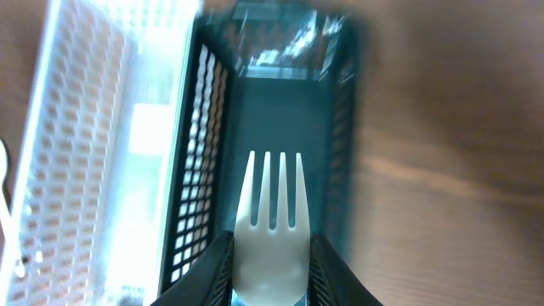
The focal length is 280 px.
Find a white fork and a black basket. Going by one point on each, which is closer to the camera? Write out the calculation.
White fork: at (270, 267), depth ≈ 8.7 cm
Black basket: at (274, 106), depth ≈ 27.4 cm
Depths: 8.7 < 27.4
Answer: white fork
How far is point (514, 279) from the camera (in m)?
0.235
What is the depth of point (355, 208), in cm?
25.7
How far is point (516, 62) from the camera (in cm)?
25.0
